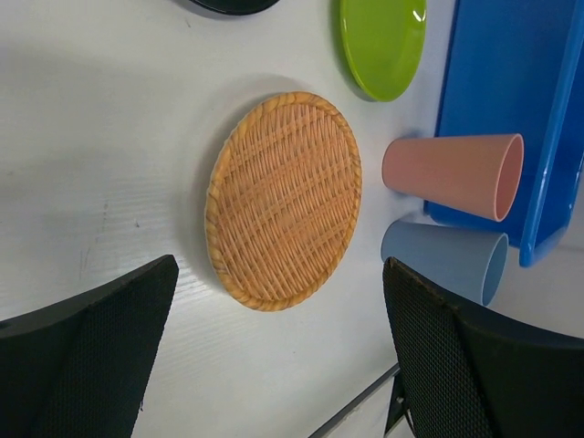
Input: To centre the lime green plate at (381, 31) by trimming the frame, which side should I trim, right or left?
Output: left
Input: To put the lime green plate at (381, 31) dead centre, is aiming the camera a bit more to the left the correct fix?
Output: no
